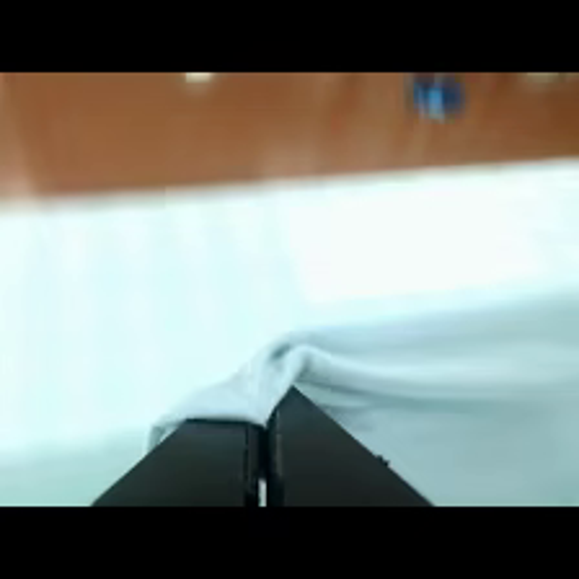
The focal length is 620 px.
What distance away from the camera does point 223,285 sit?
2.560ft

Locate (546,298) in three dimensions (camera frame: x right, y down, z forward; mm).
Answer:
(367, -1, 823)

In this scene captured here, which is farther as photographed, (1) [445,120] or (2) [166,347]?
(1) [445,120]

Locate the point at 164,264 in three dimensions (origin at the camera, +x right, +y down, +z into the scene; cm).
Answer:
(-13.5, -4.4, 79.2)

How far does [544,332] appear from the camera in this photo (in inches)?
30.97

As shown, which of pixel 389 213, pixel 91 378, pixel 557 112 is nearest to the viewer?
pixel 91 378

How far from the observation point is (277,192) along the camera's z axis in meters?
0.897

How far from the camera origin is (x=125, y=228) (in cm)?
82.4

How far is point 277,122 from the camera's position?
99.3cm

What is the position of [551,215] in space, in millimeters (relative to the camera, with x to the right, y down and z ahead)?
(422, -125, 929)

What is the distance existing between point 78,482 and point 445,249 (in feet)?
1.834

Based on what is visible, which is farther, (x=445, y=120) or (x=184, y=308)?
(x=445, y=120)

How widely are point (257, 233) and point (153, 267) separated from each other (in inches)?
5.88

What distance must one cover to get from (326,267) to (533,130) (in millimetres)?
504

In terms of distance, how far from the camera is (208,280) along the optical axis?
2.570 ft

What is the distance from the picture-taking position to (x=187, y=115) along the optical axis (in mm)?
980

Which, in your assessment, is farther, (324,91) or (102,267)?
(324,91)

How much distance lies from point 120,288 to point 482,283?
1.546 feet

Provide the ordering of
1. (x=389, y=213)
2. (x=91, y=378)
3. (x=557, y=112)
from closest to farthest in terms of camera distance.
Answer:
(x=91, y=378)
(x=389, y=213)
(x=557, y=112)

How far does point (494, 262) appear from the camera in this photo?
2.807 feet

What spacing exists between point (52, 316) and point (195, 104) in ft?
1.488

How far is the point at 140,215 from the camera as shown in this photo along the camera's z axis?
842mm

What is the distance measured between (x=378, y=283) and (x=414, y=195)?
7.56 inches
